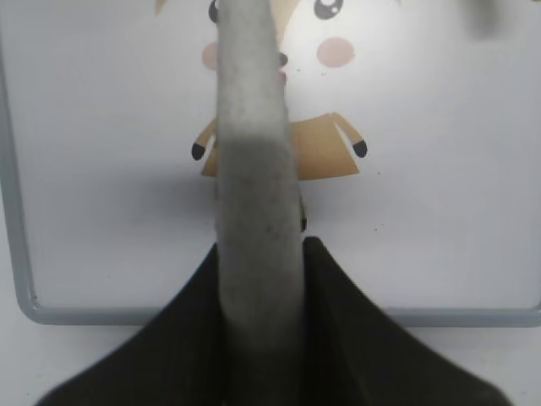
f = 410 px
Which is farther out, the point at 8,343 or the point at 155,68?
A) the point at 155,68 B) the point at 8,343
B
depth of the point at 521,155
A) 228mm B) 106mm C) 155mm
C
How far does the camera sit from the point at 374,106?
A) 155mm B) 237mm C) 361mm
A
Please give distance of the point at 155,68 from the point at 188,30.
19mm
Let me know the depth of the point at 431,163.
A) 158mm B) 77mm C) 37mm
A
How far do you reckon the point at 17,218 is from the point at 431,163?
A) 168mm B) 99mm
A
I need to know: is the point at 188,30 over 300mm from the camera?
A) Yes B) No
B
